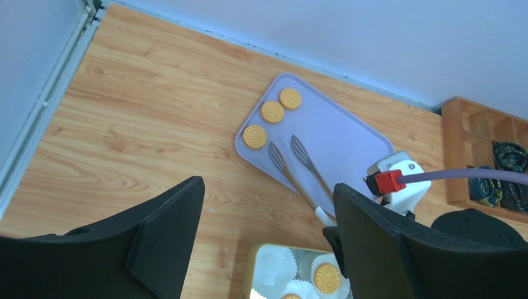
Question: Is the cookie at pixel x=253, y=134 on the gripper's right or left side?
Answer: Left, as far as I can tell.

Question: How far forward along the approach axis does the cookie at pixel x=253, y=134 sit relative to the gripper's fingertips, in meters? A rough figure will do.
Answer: I'd say 0.27 meters.

